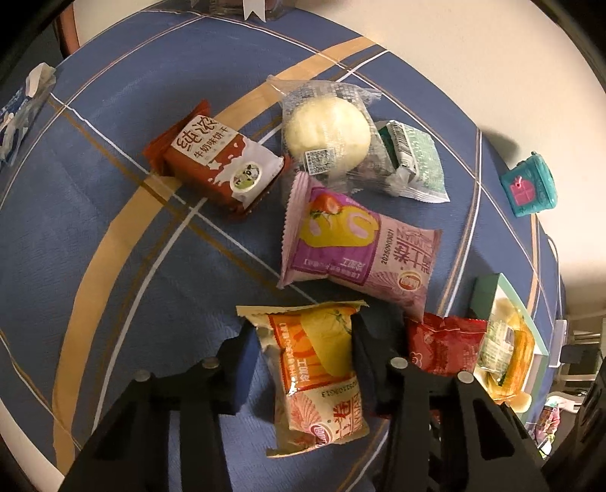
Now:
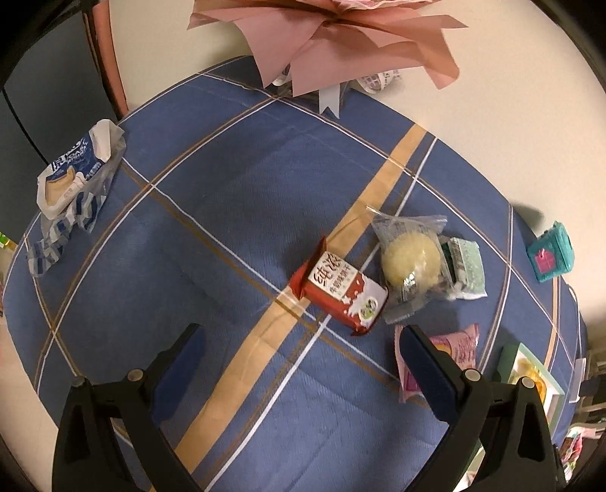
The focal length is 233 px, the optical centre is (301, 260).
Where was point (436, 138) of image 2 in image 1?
[387, 51]
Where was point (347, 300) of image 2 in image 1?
[216, 165]
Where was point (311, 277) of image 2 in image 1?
[174, 143]
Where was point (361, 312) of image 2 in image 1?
[234, 180]
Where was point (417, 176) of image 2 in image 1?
[353, 71]
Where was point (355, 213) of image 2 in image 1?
[260, 92]
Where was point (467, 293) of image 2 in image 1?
[420, 192]
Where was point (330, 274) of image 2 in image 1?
[199, 138]
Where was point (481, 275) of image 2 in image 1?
[438, 169]
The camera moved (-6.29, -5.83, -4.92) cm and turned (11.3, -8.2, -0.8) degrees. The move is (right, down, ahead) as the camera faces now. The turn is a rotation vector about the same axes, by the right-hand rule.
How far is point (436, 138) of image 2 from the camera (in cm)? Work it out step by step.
Match in image 1: (387, 51)
Lens distortion: too large to triangulate
Estimated depth: about 31.6 cm
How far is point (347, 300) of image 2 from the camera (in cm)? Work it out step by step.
Match in image 1: (216, 165)
Lens distortion: too large to triangulate
Estimated depth: about 17.3 cm
